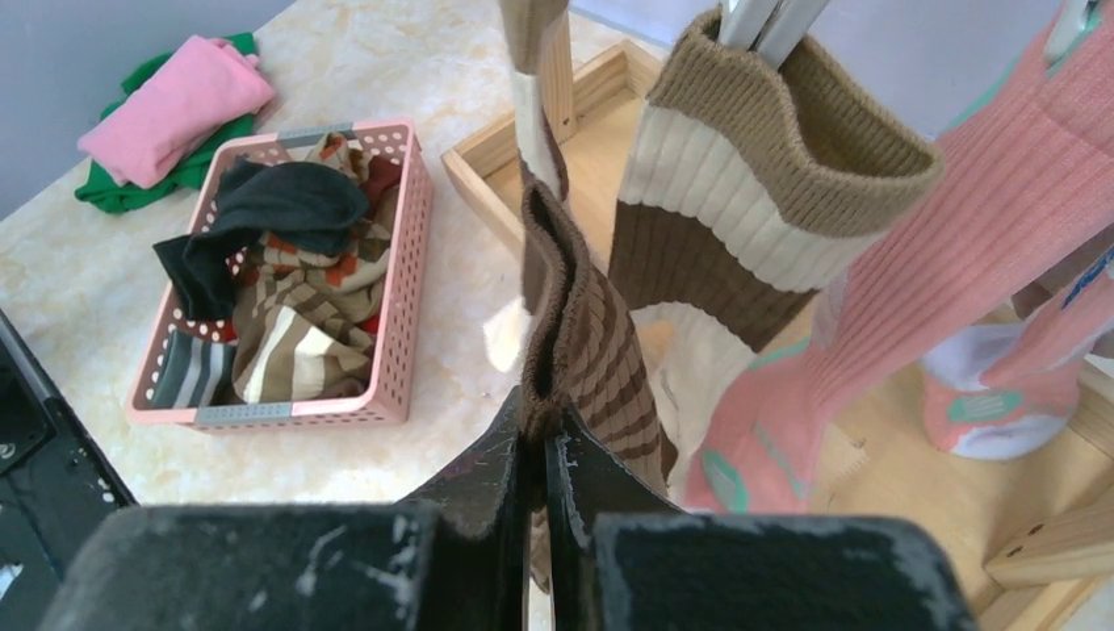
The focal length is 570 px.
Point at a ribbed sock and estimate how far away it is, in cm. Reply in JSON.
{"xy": [779, 170], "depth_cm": 11.6}
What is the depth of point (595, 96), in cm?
60.5
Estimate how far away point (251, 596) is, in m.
0.030
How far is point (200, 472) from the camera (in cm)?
49.7
